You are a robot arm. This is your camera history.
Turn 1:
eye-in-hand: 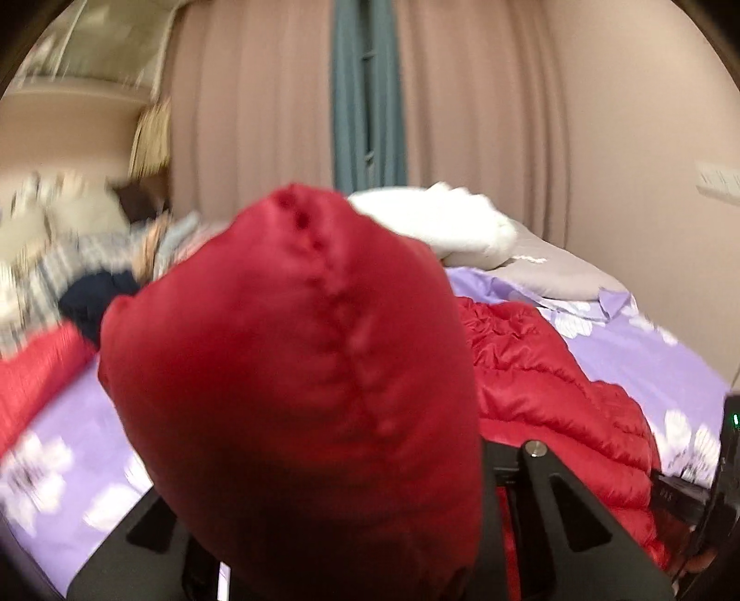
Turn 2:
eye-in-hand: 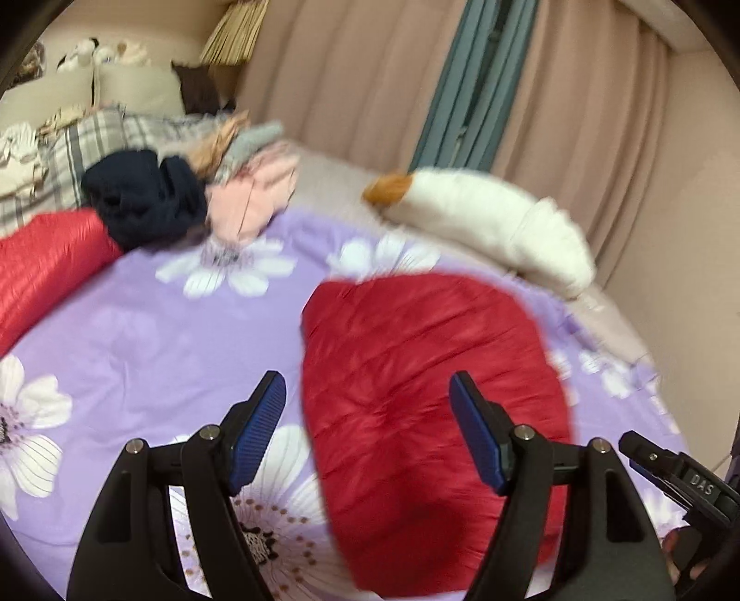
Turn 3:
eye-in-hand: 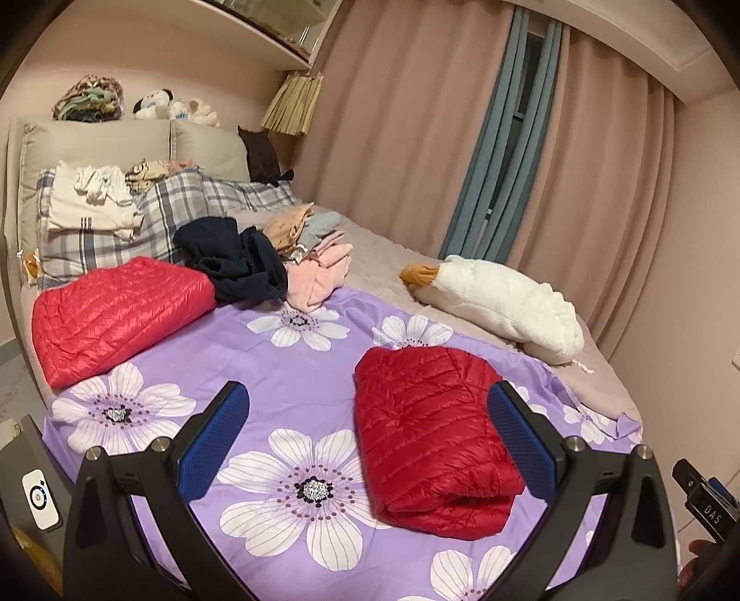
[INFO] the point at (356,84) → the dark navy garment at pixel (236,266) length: 138.6 cm.
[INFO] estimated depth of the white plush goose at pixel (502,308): 76.7 cm.
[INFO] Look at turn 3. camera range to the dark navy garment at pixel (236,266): 63.0 cm.
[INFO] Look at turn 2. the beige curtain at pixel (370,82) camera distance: 103.6 cm.
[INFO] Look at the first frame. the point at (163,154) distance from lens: 102.7 cm.
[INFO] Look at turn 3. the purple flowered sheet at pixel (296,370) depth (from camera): 53.7 cm.
